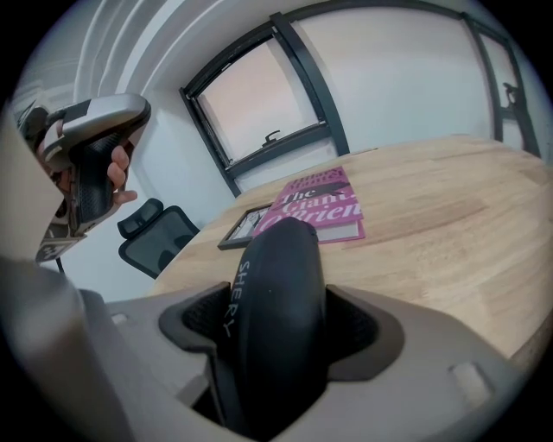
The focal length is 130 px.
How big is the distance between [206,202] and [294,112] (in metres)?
0.93

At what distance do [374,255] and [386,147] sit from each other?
57.8cm

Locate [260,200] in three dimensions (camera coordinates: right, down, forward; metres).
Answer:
(-0.061, -0.064, 0.466)

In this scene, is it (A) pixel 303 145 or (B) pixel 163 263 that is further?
(A) pixel 303 145

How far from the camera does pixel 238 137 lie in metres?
0.95

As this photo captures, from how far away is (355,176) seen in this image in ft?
0.98

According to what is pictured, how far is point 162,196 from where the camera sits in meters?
1.04

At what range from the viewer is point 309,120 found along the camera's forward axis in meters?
0.76

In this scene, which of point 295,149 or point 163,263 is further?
point 295,149

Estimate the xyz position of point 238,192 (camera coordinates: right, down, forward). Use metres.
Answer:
(-0.361, -0.242, 1.155)

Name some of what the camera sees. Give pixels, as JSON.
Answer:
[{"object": "black glasses case", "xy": [272, 319]}]

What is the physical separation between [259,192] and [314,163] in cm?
57.4

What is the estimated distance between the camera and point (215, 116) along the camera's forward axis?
87.2 centimetres

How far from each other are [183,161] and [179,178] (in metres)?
0.18

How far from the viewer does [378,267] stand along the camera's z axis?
10.5 centimetres

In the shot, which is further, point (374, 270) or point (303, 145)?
point (303, 145)

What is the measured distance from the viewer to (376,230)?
142 millimetres

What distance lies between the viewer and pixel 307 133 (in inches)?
30.31
